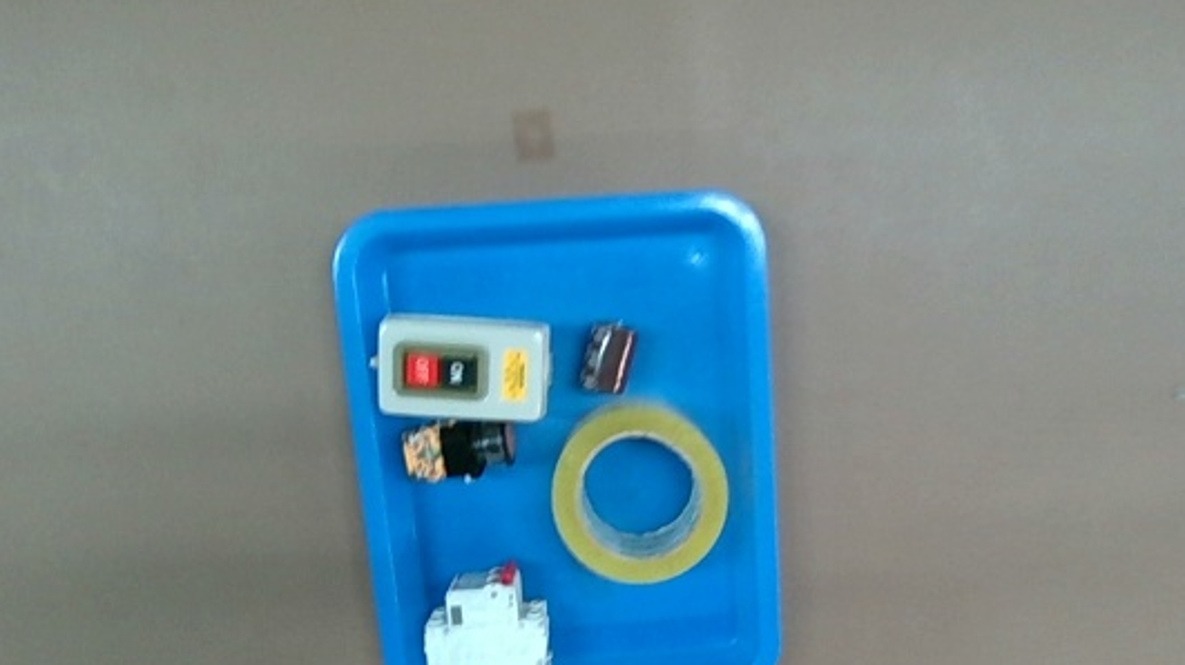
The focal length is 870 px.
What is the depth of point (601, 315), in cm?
56.1
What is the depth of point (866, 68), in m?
0.54
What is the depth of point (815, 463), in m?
0.59
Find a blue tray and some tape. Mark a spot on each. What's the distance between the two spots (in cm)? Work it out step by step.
Blue tray: at (670, 264), depth ≈ 55.6 cm
Tape: at (654, 554), depth ≈ 55.4 cm
Difference across the image ≈ 18.6 cm
Depth difference = 55.6 - 55.4 = 0.2 cm
Straight-line distance = sqrt(difference across the image^2 + depth difference^2) = sqrt(18.6^2 + 0.2^2) = 18.6 cm
